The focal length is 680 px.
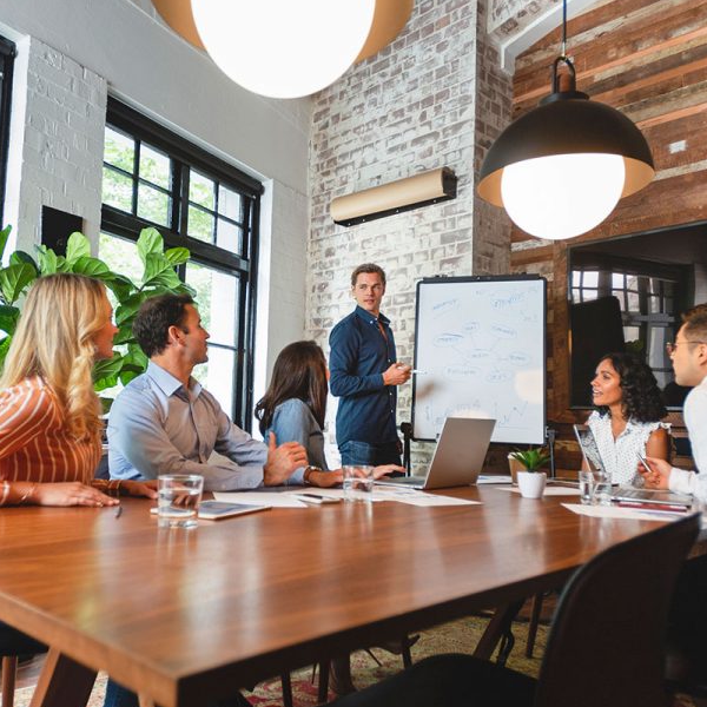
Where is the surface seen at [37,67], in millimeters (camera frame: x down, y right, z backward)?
(-1468, -1625, -3563)

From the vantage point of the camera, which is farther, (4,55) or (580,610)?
(4,55)

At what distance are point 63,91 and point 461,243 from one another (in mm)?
2471

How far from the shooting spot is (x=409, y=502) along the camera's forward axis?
171 centimetres

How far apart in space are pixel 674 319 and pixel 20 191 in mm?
3540

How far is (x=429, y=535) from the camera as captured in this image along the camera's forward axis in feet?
4.01

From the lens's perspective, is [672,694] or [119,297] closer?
[672,694]

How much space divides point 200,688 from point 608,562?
43 centimetres

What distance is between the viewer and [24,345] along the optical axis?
1700 millimetres

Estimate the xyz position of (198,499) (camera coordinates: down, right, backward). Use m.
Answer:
(0.27, -0.29, -1.25)

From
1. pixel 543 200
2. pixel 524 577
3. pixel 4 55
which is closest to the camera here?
pixel 524 577

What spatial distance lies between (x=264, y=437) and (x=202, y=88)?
297cm

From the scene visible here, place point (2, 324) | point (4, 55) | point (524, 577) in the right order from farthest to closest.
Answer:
point (4, 55) → point (2, 324) → point (524, 577)

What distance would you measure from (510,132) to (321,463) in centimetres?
142

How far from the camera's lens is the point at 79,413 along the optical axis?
1646 millimetres

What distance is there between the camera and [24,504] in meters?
1.47

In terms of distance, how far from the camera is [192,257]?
4.77 meters

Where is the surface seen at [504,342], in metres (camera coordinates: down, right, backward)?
(-0.07, 0.93, -4.10)

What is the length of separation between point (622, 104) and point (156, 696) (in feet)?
14.8

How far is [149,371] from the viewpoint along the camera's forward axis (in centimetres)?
213

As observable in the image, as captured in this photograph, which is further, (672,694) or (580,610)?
(672,694)

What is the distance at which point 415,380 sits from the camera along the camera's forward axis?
438 centimetres

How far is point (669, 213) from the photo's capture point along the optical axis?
3945mm
